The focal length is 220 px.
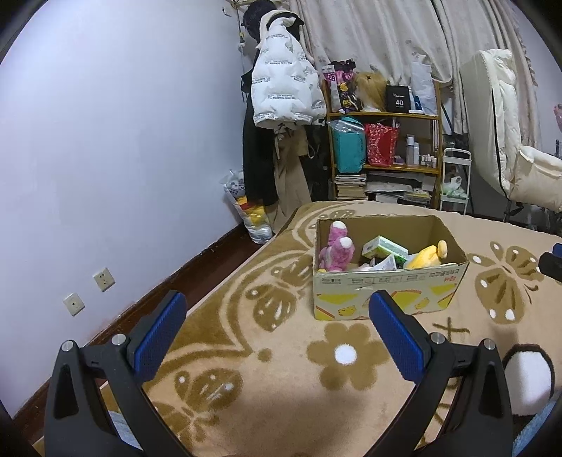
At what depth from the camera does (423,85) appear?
806 millimetres

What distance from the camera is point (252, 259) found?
54.8cm

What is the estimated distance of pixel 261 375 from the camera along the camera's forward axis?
24.6 centimetres

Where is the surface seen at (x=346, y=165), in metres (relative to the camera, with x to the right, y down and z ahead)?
(0.403, -0.378, 1.200)

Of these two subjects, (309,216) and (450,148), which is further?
(450,148)

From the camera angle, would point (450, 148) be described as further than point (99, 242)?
Yes

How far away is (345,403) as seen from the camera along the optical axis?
195mm

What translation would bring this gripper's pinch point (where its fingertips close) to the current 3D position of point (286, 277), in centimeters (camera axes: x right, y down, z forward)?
(1.9, 6.3, 30.7)

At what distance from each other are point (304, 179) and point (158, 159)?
843mm

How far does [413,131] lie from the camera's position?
111.9cm

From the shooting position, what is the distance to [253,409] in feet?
0.66

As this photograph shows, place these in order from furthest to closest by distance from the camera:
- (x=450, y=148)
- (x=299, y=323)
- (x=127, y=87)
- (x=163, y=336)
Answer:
(x=450, y=148) > (x=127, y=87) > (x=299, y=323) > (x=163, y=336)

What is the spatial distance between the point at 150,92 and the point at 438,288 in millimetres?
1293

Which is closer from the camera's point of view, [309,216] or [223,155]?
[309,216]

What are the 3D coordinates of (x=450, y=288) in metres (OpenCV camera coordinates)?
(0.276, 0.094, 0.254)

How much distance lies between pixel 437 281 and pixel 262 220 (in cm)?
115.9

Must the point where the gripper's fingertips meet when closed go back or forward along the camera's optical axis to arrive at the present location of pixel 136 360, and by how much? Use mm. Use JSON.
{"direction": "back", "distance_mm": 78}

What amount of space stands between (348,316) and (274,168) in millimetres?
1049

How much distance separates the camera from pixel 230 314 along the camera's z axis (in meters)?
0.37

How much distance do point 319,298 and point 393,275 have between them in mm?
109

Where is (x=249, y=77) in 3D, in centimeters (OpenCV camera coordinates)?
(-15.8, -84.8, 99.2)

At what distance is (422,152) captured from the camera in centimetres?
114.1

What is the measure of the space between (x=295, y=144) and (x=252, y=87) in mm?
446

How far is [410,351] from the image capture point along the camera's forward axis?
60 millimetres

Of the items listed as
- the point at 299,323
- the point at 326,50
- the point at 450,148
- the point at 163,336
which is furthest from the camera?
the point at 326,50

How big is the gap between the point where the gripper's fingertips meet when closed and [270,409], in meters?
0.20

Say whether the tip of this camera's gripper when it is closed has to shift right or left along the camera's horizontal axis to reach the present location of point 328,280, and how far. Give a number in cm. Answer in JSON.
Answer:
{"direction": "right", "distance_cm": 6.6}
